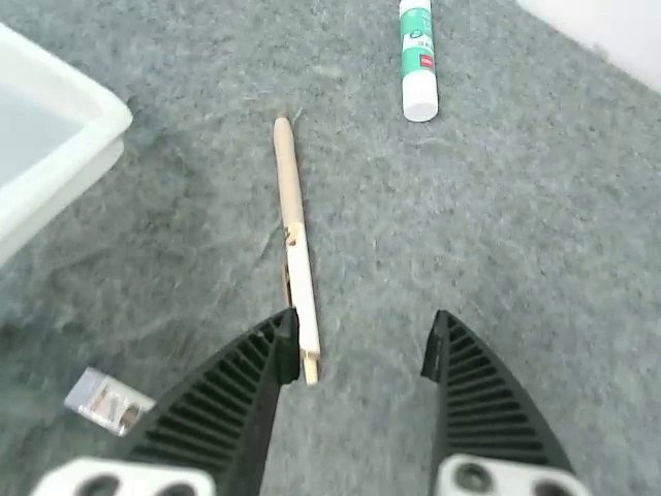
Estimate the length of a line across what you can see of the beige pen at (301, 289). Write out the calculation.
Physical size: about 14.4 cm
Opposite edges: (279, 117), (313, 383)
Apparent size = sqrt((313 - 279)^2 + (383 - 117)^2) = 268 px
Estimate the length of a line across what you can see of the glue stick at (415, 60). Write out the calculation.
Physical size: about 1.9 cm
Opposite edges: (402, 61), (434, 60)
Apparent size = sqrt((434 - 402)^2 + (61 - 60)^2) = 32 px
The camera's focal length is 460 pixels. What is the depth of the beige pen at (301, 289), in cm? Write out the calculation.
Depth = focal length * physical size / apparent size = 460 * 14.4 / 268 = 24.7 cm
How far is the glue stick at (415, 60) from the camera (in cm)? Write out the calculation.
Depth = focal length * physical size / apparent size = 460 * 1.9 / 32 = 27.3 cm
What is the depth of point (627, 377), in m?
0.249
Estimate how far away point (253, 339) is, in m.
0.121
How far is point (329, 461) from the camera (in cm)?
21.2
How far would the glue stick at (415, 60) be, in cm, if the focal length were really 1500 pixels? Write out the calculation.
Depth = focal length * physical size / apparent size = 1500 * 1.9 / 32 = 89.1 cm
